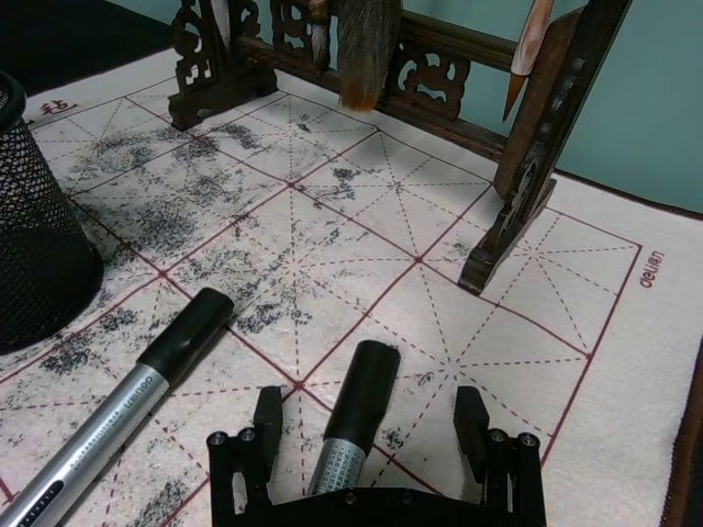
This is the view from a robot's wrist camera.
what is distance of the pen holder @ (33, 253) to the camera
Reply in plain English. Around 18.1 cm.
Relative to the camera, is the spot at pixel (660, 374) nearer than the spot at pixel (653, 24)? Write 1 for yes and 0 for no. 1
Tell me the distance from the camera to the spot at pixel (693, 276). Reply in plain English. Roughly 24.3 cm from the viewpoint.
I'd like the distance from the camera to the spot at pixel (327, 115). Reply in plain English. I'd estimate 35.3 cm.
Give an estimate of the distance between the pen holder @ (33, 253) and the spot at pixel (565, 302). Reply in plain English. My estimate is 25.4 cm.
